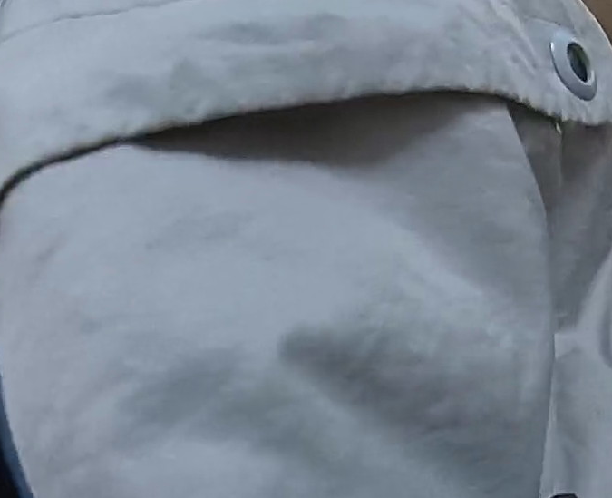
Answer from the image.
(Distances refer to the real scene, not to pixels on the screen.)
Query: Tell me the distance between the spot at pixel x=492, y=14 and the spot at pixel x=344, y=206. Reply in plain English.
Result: ~3 inches
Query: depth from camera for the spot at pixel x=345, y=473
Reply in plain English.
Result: Maybe 3 inches.
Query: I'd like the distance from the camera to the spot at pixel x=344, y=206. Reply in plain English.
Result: About 4 inches from the camera.
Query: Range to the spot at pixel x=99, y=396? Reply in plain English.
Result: About 3 inches.
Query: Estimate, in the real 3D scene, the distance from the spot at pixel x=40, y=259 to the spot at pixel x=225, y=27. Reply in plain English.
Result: Close to 2 inches.
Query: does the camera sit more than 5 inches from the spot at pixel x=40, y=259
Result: no
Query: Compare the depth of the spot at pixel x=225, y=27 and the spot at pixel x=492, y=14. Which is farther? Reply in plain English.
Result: Probably the spot at pixel x=492, y=14.
